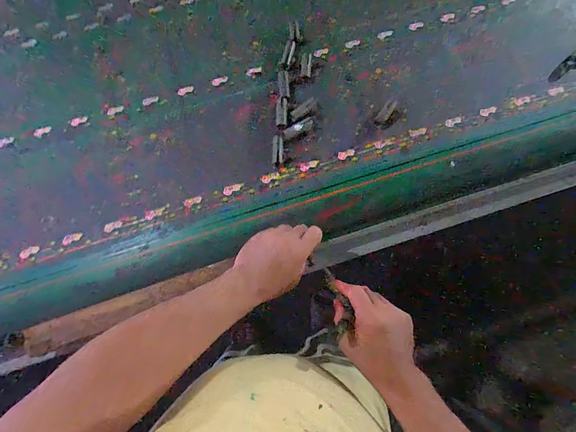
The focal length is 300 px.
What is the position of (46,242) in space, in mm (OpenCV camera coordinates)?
(-432, 47, 534)

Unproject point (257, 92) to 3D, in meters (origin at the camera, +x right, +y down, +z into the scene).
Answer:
(-0.064, -0.257, 0.620)

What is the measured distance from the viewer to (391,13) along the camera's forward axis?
0.67 metres

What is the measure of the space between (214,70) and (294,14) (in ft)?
0.71

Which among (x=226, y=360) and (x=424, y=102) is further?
(x=424, y=102)

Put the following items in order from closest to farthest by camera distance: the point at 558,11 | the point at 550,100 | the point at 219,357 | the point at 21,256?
the point at 219,357 → the point at 21,256 → the point at 550,100 → the point at 558,11

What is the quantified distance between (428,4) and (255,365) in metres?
0.82

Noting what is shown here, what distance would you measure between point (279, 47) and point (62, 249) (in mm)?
581

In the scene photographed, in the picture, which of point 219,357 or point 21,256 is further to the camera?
point 21,256

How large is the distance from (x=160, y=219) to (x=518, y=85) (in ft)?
2.50

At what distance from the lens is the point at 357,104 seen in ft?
2.01

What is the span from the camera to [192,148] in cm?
57.6

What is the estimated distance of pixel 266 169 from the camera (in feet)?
1.86

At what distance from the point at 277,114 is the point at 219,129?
118 millimetres

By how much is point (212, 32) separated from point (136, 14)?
5.66 inches

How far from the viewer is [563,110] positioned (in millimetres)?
588

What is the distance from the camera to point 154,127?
600 mm

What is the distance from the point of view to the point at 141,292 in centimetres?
45.6

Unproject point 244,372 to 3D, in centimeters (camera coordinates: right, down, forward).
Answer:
(-5.3, 18.8, 35.9)

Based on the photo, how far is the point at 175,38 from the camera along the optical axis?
1.985 ft

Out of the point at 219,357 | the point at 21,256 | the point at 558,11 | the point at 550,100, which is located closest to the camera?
the point at 219,357

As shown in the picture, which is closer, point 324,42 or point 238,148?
point 238,148

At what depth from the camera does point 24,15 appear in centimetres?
41.4
